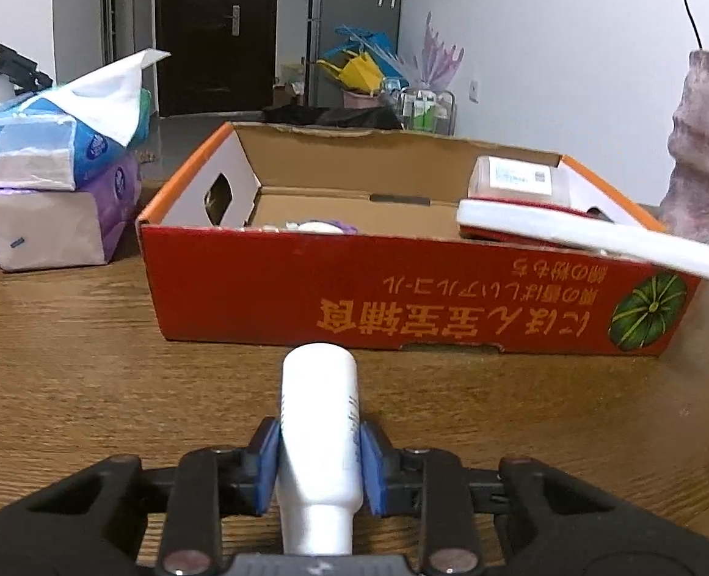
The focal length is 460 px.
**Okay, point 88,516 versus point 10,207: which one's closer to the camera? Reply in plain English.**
Of point 88,516 and point 10,207, the shallower in depth is point 88,516.

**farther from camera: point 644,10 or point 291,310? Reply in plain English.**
Ranking point 644,10 and point 291,310 by depth, the farther comes out as point 644,10.

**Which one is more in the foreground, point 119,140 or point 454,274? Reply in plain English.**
Of point 119,140 and point 454,274, the shallower in depth is point 454,274.

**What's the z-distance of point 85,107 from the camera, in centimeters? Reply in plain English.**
The picture puts point 85,107 at a depth of 26.7 cm.

